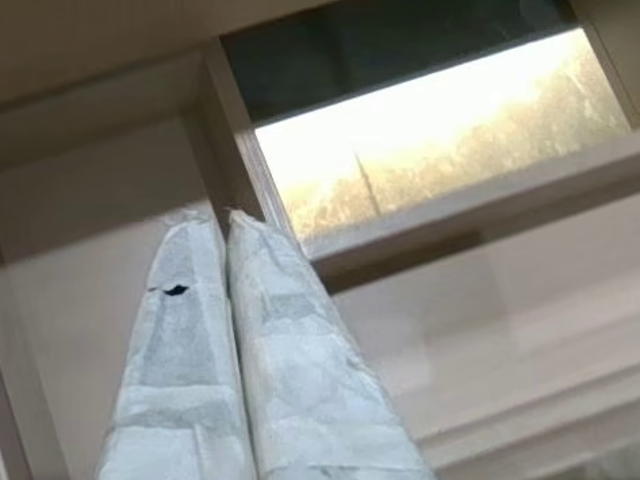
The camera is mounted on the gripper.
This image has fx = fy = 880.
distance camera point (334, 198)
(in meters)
about 0.868 m
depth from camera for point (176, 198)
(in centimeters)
about 80.9 cm
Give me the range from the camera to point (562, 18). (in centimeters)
about 97.7 cm
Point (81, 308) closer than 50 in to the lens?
yes
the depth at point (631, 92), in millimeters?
about 921 mm
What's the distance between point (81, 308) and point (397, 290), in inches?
about 11.3 in
